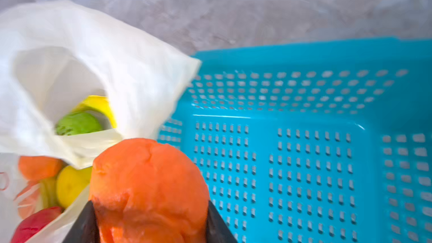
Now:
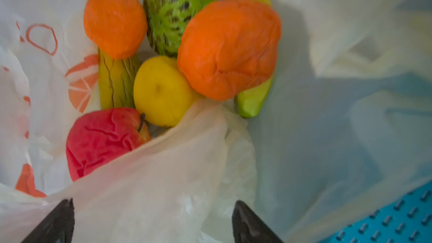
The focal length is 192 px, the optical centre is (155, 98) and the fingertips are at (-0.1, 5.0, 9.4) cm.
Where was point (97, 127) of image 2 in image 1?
[27, 226]
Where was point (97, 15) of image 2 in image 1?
[26, 166]
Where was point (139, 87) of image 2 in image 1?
[59, 188]
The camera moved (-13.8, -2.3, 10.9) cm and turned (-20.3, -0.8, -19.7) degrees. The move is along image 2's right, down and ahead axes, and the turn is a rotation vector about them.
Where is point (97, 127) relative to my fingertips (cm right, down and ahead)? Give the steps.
Same point in image 1: (27, 226)
Lens distortion: small
Without the rotation = (27, 226) rotated by (20.3, 0.8, 19.7) degrees = (24, 103)
Shift in x = 24 − 97 = -73 px
Pixels from centre = 24 − 155 = -131 px
Depth = (focal length × move right − pixels from centre × move ahead) ÷ shift = (192 × (-13.8) − (-131) × 10.9) ÷ (-73) = (-2649.6 − (-1427.9)) ÷ (-73) = -1221.7 ÷ (-73) = 16.7 cm
Right of the camera ≈ -5.0 cm
Down from the camera ≈ 2.3 cm
From the fingertips = (right, down, depth) − fingertips = (-5.0, 2.3, 16.7) − (-0.1, 5.0, 9.4) = (-4.9, -2.7, 7.3) cm
Between the fingers? no
